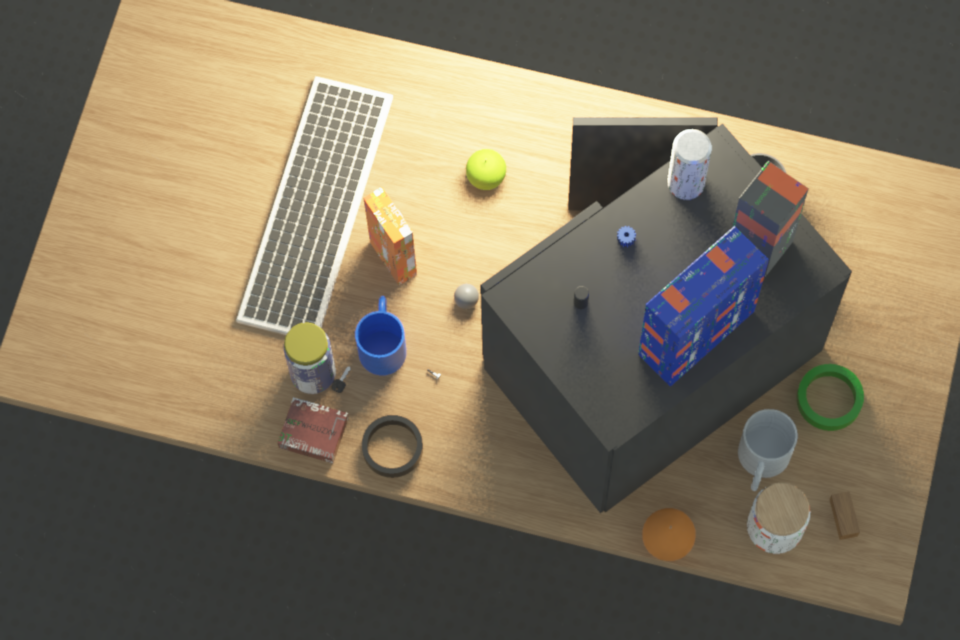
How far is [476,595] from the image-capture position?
436.6cm

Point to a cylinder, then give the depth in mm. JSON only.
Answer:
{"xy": [581, 297], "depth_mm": 3347}

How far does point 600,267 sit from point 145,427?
775 mm

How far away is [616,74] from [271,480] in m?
1.061

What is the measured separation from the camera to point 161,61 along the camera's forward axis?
12.743 ft

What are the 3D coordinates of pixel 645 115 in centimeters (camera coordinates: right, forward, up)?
(26.6, 384.1, 32.9)

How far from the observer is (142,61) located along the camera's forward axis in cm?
388.4

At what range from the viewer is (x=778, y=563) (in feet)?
11.767

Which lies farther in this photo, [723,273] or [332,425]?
[332,425]

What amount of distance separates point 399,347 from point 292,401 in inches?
7.41

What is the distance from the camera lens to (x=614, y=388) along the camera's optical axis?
334.2 cm

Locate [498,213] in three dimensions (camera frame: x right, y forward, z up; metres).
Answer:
(0.029, 3.786, 0.169)

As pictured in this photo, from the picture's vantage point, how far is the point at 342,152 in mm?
3806

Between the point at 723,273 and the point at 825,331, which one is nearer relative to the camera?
the point at 723,273

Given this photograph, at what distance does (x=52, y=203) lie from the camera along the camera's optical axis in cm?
380.1

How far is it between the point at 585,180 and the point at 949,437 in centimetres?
115.0

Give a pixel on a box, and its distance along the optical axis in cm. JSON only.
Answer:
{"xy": [702, 306], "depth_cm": 316.6}

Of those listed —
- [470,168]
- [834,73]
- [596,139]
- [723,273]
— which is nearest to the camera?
[723,273]

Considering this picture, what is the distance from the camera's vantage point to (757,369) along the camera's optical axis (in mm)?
3497
